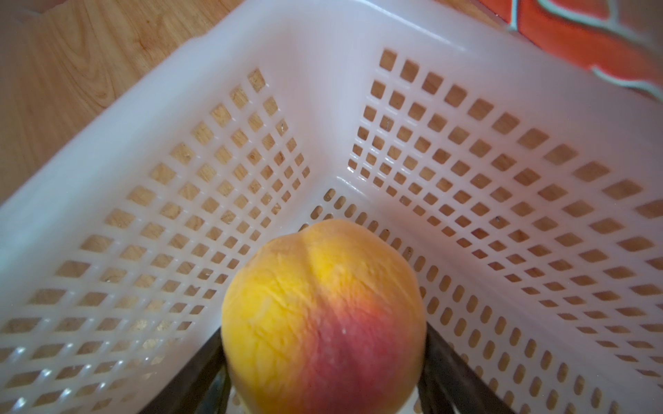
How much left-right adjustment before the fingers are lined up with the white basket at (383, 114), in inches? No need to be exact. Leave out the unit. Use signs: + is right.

+1

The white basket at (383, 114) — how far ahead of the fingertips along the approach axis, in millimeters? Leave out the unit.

62

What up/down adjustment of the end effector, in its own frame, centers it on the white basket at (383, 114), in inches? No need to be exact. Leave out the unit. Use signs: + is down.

-3

